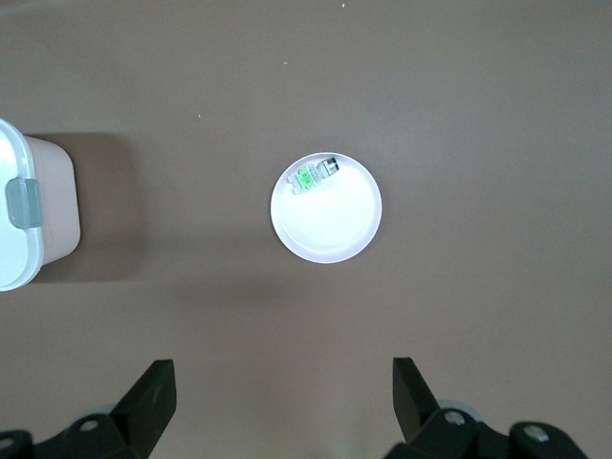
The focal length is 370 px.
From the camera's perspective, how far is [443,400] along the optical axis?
2.200 ft

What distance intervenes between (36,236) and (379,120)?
1.753 feet

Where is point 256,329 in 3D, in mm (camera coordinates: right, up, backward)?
(-92, -176, -663)

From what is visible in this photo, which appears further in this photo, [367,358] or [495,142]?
[367,358]

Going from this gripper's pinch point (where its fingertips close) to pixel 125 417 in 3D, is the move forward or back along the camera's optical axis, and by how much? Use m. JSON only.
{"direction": "back", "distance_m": 0.050}

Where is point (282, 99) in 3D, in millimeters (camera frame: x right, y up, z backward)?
(-43, 217, -612)

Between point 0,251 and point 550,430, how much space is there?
0.622 meters

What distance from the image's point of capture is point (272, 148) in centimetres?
62.2

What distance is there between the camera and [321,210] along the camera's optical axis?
632 mm

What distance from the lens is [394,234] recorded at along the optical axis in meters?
0.637

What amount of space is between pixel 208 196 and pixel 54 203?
8.97 inches

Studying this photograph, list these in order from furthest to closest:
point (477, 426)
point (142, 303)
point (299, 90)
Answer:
point (142, 303), point (299, 90), point (477, 426)

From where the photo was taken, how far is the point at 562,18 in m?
0.588

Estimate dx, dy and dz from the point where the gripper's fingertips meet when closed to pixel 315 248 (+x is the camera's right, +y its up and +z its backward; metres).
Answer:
(0.023, 0.030, -0.475)

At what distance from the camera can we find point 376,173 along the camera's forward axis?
2.050 ft

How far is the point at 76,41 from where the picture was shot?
0.604 m

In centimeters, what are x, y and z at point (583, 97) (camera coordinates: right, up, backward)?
(45.3, 22.0, -60.3)

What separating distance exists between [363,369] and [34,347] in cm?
60.5

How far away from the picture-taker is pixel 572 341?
657mm

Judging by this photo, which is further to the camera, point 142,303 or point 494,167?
point 142,303

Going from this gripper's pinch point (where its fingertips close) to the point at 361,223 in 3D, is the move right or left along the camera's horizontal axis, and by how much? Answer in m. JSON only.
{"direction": "right", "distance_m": 0.102}

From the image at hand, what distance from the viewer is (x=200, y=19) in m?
0.597

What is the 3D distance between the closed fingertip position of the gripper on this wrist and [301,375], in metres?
0.549

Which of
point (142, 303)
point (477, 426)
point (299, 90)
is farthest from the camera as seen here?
point (142, 303)

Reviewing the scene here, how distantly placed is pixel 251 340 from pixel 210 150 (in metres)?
0.342

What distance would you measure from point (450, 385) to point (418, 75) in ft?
1.800
